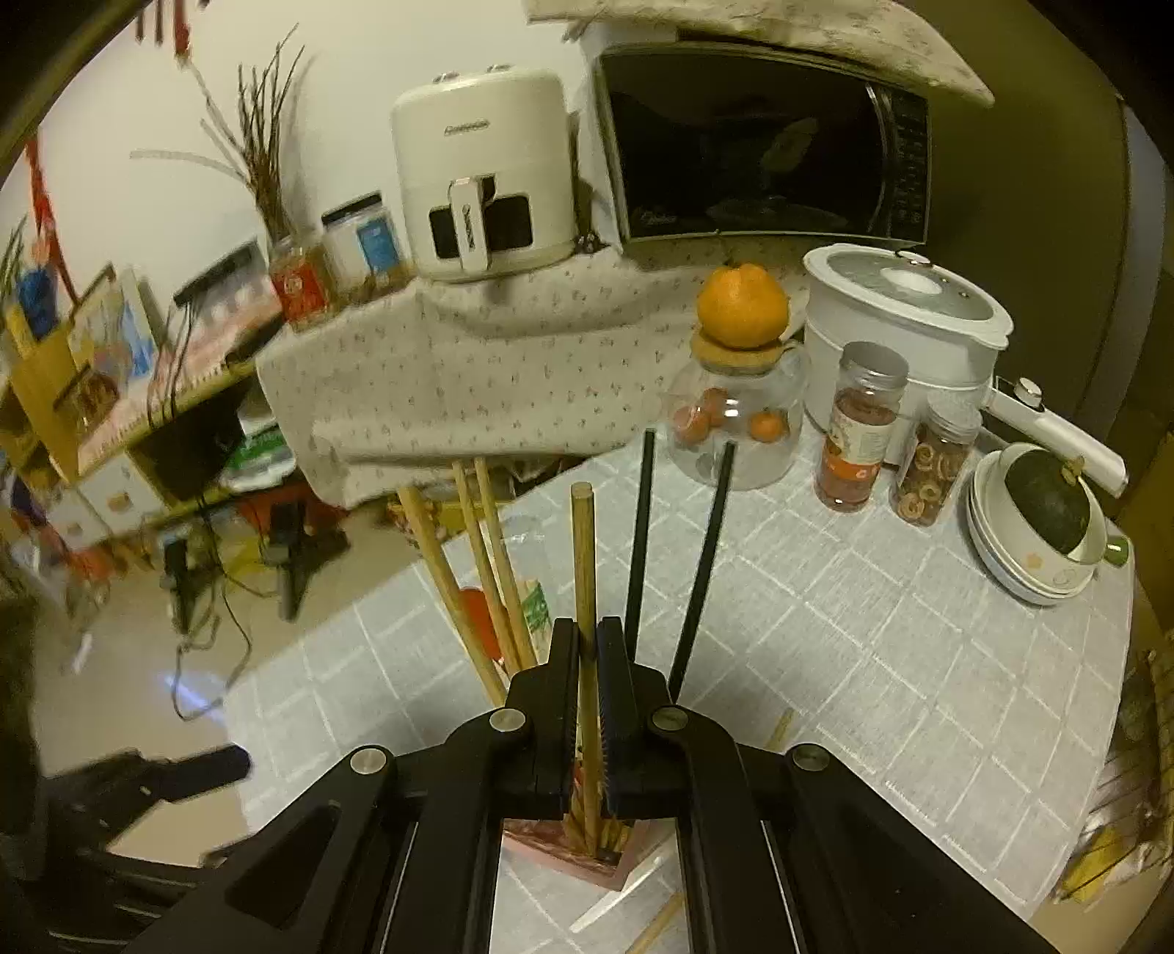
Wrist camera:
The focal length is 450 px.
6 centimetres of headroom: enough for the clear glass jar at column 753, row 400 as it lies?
No.
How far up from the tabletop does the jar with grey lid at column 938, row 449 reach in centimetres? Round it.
12 centimetres.
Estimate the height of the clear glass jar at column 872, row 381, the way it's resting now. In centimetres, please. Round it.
15 centimetres.
